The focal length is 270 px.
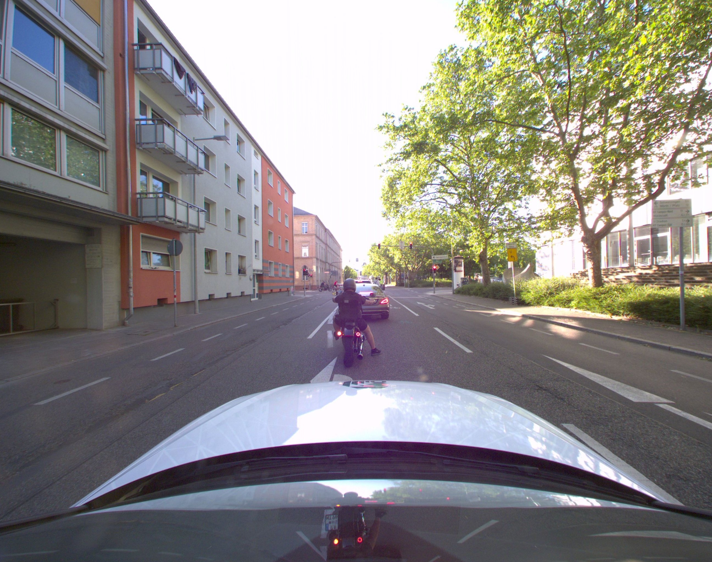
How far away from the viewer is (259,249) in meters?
21.8

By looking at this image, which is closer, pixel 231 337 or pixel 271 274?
pixel 231 337

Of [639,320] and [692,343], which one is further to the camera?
[639,320]

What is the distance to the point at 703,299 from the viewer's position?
7252 millimetres

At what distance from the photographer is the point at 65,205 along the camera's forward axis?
274 inches

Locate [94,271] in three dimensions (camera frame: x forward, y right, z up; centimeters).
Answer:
(889, -888, 27)

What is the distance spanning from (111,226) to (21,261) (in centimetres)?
323

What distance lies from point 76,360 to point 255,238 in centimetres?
1609

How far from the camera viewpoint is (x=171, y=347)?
6886 mm

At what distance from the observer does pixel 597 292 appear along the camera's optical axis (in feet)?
34.6

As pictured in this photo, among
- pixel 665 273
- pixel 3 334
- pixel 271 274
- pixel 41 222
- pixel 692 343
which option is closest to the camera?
pixel 692 343

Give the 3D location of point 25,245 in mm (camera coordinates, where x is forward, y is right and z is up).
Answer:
(9088, -11440, 1155)

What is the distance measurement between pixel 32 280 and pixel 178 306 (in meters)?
4.43

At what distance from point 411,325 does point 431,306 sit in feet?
22.9

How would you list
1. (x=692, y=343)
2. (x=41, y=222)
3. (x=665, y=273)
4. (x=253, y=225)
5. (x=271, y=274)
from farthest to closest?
(x=271, y=274) → (x=253, y=225) → (x=665, y=273) → (x=41, y=222) → (x=692, y=343)

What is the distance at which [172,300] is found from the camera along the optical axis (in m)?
11.8

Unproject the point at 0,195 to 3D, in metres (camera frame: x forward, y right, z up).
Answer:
(6.08, -8.21, 1.88)

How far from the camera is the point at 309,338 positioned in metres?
7.33

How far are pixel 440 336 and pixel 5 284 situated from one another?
47.7 ft

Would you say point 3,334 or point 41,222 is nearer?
point 41,222

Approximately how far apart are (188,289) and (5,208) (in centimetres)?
676

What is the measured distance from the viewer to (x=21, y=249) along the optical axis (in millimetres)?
9075

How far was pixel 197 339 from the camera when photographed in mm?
7836
